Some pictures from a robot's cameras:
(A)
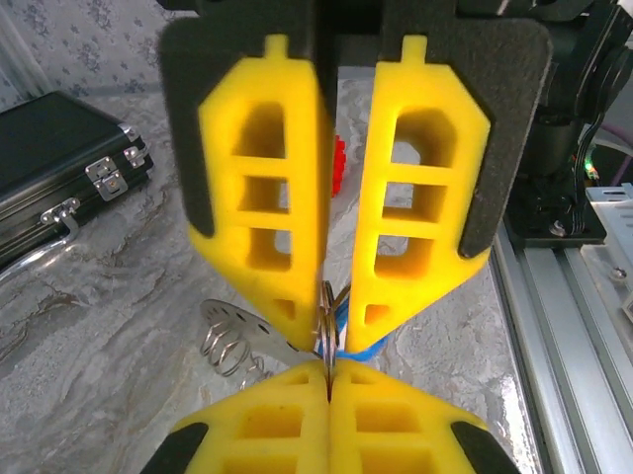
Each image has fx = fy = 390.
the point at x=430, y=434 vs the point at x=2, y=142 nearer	the point at x=430, y=434
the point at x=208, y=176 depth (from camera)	72 millimeters
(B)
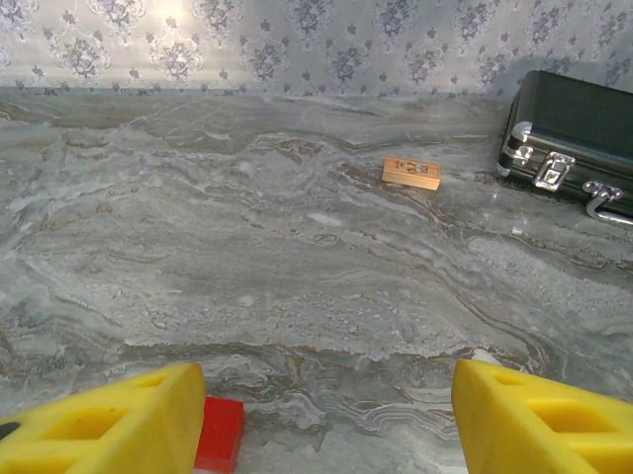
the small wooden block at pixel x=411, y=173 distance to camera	408 millimeters
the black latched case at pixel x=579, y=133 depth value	390 millimeters
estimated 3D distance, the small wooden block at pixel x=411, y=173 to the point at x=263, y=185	155 millimeters
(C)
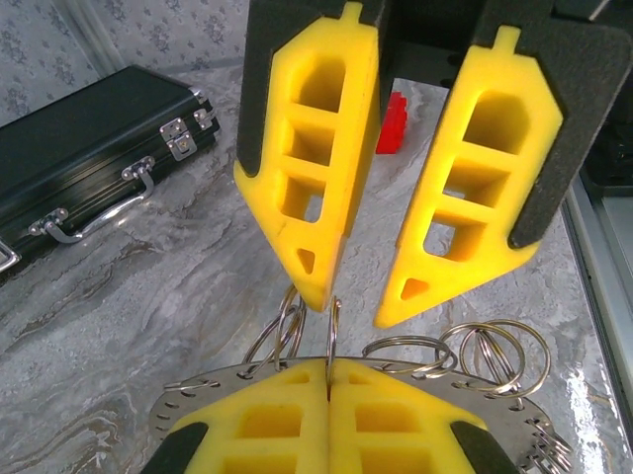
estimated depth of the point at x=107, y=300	317 millimeters
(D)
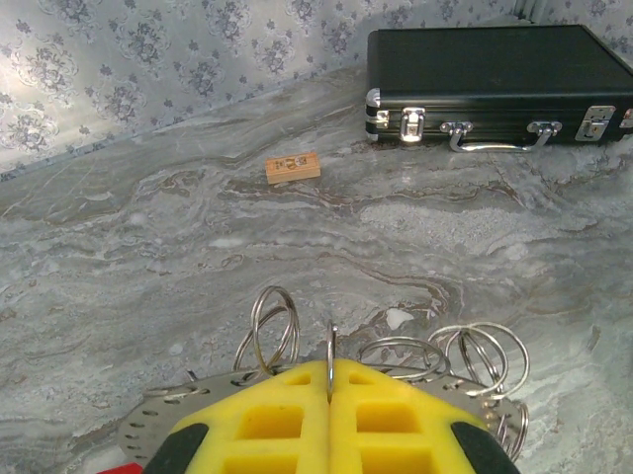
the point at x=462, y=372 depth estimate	281 millimeters
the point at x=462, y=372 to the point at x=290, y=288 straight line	153 millimeters
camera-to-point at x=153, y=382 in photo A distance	263 millimeters
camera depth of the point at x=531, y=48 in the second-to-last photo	68 millimeters
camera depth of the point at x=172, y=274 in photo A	332 millimeters
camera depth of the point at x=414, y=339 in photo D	293 millimeters
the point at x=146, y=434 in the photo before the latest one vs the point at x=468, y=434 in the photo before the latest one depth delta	172 millimeters
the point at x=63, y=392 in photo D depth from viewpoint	290 millimeters
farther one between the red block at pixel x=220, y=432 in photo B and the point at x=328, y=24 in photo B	the point at x=328, y=24 in photo B
